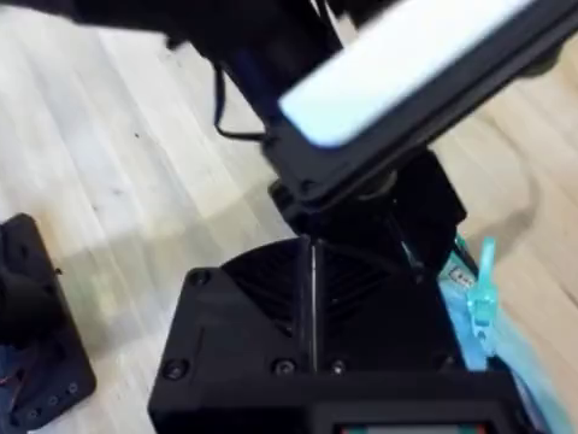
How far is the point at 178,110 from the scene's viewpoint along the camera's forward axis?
0.479 m

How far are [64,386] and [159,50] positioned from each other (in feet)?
1.192

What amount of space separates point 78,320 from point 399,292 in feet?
1.209

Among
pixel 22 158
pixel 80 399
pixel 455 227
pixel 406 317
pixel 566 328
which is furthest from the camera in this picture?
pixel 22 158

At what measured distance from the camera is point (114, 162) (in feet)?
1.547

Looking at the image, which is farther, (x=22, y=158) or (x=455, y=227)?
(x=22, y=158)

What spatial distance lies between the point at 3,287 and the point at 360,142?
1.163ft

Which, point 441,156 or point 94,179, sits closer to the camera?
point 441,156

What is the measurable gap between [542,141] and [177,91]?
37.4 centimetres

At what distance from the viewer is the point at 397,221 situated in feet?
0.877

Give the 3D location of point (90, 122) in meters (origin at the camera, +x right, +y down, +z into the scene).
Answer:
(-0.219, -0.105, 0.495)

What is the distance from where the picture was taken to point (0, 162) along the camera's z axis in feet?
1.637

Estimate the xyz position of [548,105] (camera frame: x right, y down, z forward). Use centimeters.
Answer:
(24.5, -10.5, 40.5)

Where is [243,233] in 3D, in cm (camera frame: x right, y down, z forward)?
(-4.2, 1.5, 41.8)

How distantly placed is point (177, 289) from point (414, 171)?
256 mm

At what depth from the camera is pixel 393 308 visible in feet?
0.449

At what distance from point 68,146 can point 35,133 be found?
0.048 m

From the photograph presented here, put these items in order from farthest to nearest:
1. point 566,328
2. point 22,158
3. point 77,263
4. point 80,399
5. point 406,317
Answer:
point 22,158 → point 77,263 → point 80,399 → point 566,328 → point 406,317

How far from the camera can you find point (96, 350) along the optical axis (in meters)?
0.407

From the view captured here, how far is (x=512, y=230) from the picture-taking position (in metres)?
0.374

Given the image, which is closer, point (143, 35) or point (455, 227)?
point (455, 227)

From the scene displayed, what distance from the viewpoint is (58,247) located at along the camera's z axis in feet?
1.477

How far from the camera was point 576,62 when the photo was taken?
0.414 metres
